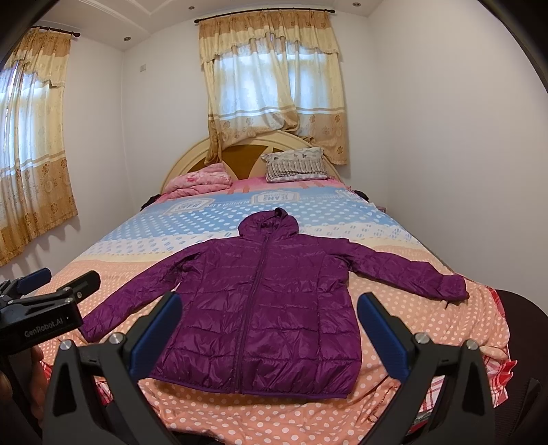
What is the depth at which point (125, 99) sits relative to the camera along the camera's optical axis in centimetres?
171.3

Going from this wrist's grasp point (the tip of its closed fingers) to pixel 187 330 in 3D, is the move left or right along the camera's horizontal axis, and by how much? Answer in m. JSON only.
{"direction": "left", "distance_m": 0.149}

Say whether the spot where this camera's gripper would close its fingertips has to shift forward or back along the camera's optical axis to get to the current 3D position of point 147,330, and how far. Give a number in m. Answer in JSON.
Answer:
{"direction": "back", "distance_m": 0.054}

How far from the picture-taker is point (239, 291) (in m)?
0.474

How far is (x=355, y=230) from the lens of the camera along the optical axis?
2.640 feet

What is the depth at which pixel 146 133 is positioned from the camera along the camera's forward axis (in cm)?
193.1

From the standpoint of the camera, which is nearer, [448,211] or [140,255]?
[140,255]

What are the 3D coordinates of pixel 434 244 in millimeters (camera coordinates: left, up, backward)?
(-1444, -83, -1398)

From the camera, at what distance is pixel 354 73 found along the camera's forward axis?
1.606m

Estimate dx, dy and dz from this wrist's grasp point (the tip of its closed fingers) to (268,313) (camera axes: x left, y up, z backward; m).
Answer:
(0.001, -0.116, -0.258)

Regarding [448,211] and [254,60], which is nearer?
[448,211]

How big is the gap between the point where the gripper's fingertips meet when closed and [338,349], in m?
0.245

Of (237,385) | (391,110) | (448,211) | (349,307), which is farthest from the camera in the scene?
(391,110)

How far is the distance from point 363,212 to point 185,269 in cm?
87.4

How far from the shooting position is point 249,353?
287mm

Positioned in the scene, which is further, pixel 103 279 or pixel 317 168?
pixel 317 168

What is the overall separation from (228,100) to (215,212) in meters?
1.381

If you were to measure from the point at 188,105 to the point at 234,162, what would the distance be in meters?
0.853

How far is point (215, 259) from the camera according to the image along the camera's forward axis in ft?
2.077

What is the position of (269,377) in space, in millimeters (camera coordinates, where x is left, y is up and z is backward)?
(-1, -208, -256)

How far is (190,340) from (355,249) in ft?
1.709

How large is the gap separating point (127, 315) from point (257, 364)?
1.173ft

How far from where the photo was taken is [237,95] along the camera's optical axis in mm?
1760

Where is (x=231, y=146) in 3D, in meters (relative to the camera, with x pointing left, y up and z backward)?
(0.378, 0.911, -2.008)

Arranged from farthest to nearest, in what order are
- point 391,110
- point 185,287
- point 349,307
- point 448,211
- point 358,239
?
point 391,110 > point 448,211 > point 358,239 > point 185,287 > point 349,307

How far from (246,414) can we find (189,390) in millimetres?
107

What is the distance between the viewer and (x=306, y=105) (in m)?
1.841
